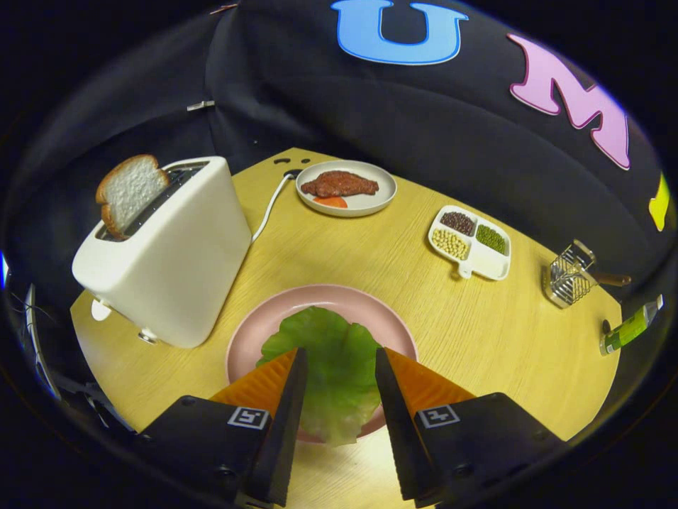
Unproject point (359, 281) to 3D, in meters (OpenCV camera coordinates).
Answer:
(0.028, 0.042, 0.315)

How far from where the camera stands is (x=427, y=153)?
47.0cm

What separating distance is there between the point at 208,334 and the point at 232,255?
0.401 ft

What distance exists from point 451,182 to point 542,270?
0.31 metres

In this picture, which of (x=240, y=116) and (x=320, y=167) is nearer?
(x=320, y=167)

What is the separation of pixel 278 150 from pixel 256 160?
13.5 cm

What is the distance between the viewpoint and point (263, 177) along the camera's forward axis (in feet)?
1.69

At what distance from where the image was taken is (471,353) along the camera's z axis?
23.6cm

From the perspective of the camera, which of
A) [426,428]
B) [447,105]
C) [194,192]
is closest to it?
[426,428]

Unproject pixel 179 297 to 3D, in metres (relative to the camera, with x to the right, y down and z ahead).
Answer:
(-0.157, 0.046, 0.187)

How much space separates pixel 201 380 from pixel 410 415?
26.0cm

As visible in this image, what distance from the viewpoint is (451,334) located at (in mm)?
257

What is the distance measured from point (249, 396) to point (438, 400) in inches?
3.31

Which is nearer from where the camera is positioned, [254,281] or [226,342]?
[226,342]

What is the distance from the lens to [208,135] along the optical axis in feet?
2.25

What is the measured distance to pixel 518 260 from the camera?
346 millimetres

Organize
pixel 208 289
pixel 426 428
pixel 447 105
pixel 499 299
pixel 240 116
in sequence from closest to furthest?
pixel 426 428 → pixel 208 289 → pixel 499 299 → pixel 447 105 → pixel 240 116

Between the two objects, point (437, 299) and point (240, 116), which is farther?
point (240, 116)

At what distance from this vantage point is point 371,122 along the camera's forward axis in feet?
1.59

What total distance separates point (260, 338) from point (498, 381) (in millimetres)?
304

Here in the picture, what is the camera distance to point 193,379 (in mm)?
203

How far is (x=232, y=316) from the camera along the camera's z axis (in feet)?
0.88

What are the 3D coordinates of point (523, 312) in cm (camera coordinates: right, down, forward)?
(29.0, 10.1, 27.1)
